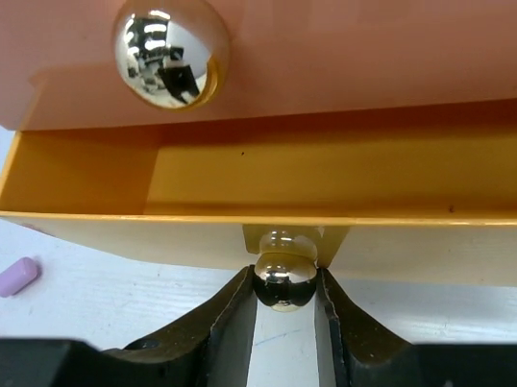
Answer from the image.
The fingertips would come level with the peach drawer @ x=476, y=192 after a forward move of 1.3 in.
For alignment with the peach drawer @ x=476, y=192, the direction of travel is right.
Measured against the claw, the purple cap @ x=18, y=276 lies left.
Along the gripper's pointing direction, the purple cap @ x=18, y=276 lies ahead of the fingertips by 4.2 in.
